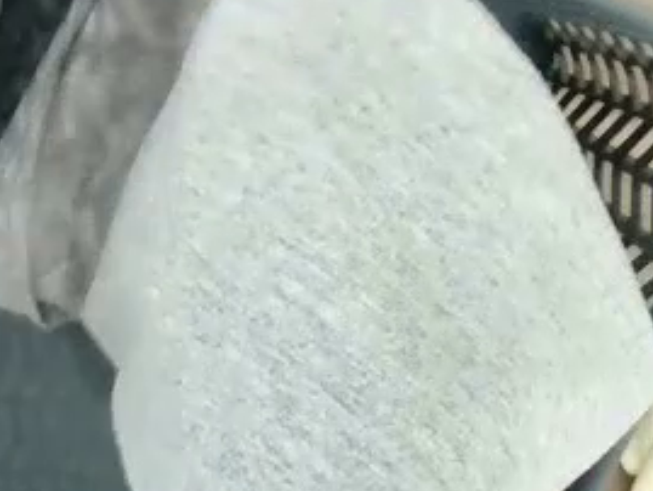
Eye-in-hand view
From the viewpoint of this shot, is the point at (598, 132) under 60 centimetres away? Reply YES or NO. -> YES
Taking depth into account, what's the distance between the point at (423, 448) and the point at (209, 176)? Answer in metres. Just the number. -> 0.053
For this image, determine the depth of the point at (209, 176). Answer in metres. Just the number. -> 0.137
